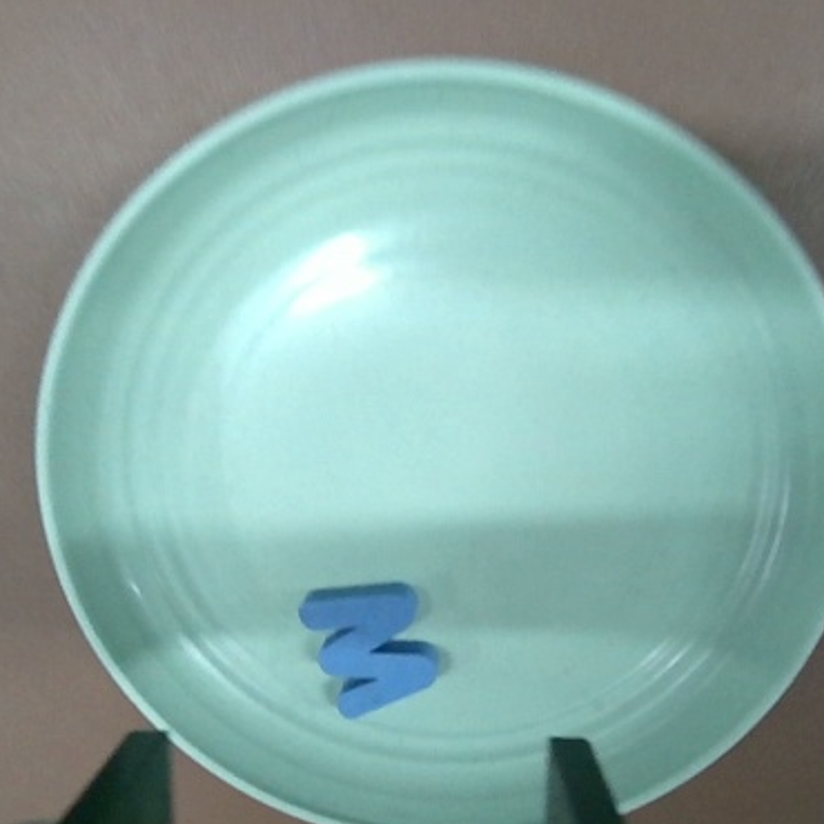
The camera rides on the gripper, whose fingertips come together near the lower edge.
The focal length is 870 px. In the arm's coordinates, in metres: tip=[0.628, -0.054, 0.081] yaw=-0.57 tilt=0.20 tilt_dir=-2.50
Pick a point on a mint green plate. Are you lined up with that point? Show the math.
Mint green plate: pixel (446, 328)
Spot straight below the gripper: (395, 614)
Error right in the picture ~ 0.015 m
Error up in the picture ~ 0.079 m
Picture right, in the arm's axes = (cos(yaw), sin(yaw)) = (cos(-0.57), sin(-0.57)) = (0.842, -0.540)
Picture up, in the arm's axes = (-sin(yaw), cos(yaw)) = (0.540, 0.842)
Move = error right * picture right + error up * picture up = 0.015 * (0.842, -0.540) + 0.079 * (0.540, 0.842) = (0.055, 0.058) m
Goal = tip + move = (0.628, -0.054) + (0.055, 0.058) = (0.683, 0.004) m
Distance to move = sqrt(0.055**2 + 0.058**2) = 0.080 m
Lined up (within 0.02 m)? 0.080 >= 0.02, so no
